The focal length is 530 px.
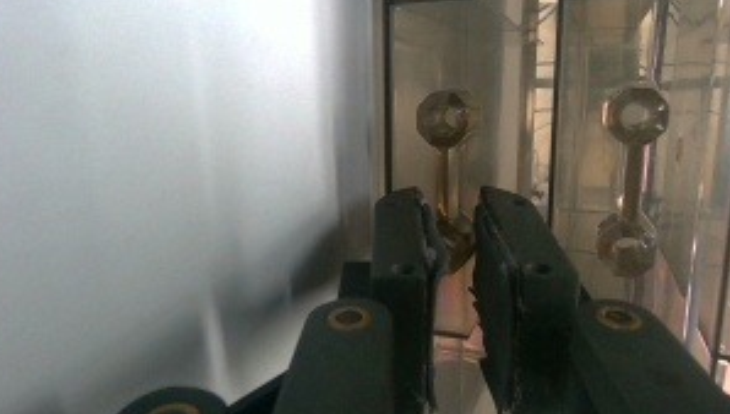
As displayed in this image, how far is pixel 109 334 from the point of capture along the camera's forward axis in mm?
59

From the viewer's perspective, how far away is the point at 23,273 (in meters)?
0.050

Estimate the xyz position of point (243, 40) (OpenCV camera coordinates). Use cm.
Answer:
(-1.6, -2.3, 7.4)

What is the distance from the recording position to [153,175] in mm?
62

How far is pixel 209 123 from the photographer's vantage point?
0.069 m

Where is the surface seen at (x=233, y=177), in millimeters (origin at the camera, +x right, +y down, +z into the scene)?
(-18, -4, 76)

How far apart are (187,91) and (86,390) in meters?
0.035

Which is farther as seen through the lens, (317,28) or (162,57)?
(317,28)

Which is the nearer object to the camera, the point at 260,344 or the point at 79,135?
the point at 79,135

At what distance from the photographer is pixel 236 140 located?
0.075m

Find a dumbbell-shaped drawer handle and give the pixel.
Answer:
(447,150)

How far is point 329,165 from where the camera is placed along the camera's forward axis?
3.89 inches

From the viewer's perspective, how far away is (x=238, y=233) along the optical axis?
78 millimetres

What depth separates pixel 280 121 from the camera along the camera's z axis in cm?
8.5

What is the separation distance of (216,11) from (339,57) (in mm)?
35

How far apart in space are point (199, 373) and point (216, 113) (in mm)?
33
